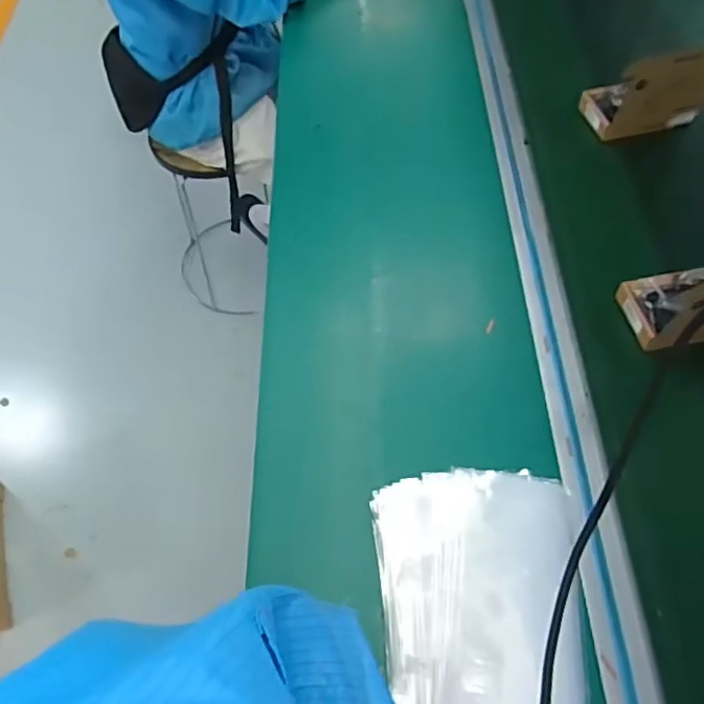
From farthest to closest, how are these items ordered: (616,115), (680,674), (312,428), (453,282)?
(616,115) → (453,282) → (312,428) → (680,674)

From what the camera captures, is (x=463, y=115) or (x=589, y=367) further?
(x=463, y=115)

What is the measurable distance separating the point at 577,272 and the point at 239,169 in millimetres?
806

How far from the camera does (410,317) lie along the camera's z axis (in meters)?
0.75

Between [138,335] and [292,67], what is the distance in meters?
1.27

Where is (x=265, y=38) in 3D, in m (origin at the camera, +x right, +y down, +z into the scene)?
(-0.180, -0.646, 1.347)

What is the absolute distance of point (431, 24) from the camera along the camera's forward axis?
1.07 metres

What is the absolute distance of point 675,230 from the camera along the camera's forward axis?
3.251 feet

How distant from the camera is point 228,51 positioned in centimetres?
129.3

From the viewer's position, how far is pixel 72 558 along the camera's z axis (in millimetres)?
1291

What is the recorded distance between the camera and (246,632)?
0.23 m

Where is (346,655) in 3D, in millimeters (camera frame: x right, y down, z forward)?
(-3, 151, 307)

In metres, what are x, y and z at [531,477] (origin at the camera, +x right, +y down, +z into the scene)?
(0.175, 0.122, 0.614)

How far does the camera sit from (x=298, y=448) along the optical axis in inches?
25.37

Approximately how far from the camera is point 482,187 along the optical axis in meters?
0.88

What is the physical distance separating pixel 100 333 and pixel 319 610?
74.48 inches

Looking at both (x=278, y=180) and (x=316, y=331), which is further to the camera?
(x=278, y=180)

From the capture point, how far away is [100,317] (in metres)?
2.08

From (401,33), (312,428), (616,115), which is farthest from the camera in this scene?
(401,33)

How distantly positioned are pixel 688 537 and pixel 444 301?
1.159 ft

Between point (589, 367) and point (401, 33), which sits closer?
point (589, 367)

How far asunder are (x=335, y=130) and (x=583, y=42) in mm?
474

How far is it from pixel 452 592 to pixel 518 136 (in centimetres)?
65.1
